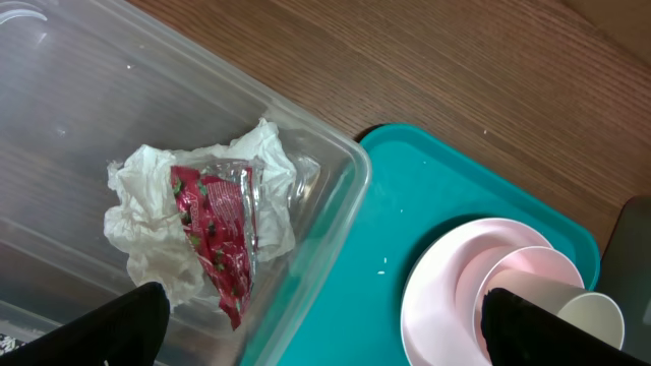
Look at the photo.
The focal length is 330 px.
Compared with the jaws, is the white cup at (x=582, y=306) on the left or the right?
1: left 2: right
2

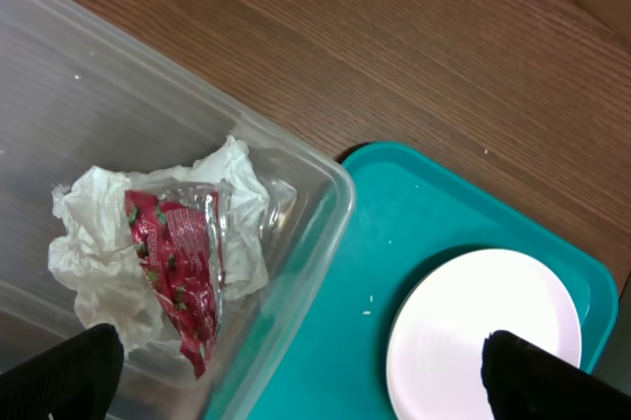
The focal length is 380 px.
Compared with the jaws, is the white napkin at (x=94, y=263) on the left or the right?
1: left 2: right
1

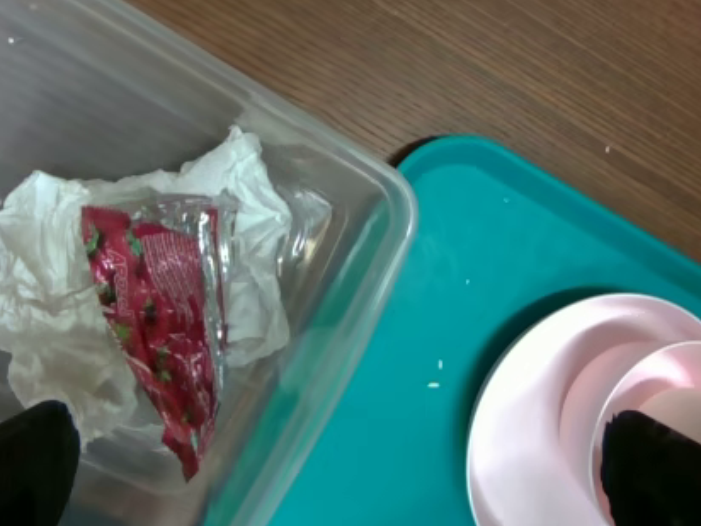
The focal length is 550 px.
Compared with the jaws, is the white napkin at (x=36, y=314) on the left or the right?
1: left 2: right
1

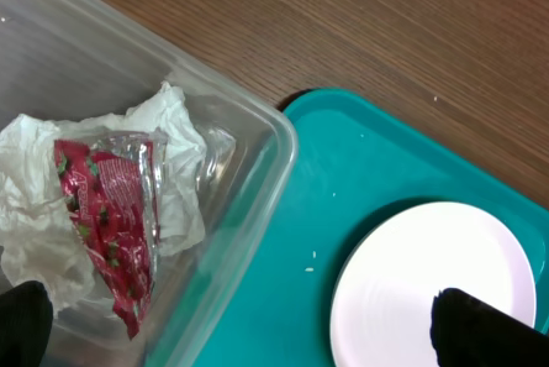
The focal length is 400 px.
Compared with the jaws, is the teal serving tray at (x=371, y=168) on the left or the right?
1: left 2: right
2

